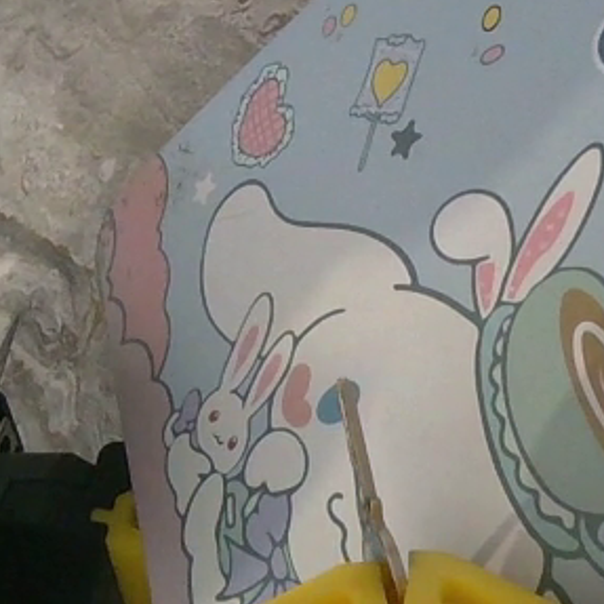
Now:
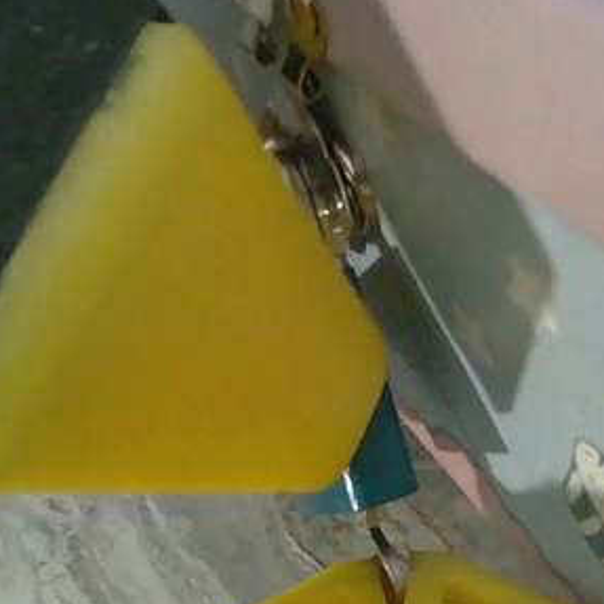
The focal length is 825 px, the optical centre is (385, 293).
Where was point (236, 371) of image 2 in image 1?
out of view
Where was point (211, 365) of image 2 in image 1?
out of view
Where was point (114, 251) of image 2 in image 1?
out of view
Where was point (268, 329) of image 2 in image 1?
out of view
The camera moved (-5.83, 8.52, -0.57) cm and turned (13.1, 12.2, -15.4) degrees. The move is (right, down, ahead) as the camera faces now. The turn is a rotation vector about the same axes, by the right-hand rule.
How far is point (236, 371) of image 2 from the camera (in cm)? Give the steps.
In image 1: out of view, so can't triangulate
Estimated depth ~ 6.4 cm
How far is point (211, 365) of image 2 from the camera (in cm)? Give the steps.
In image 1: out of view, so can't triangulate
Estimated depth ~ 6.2 cm
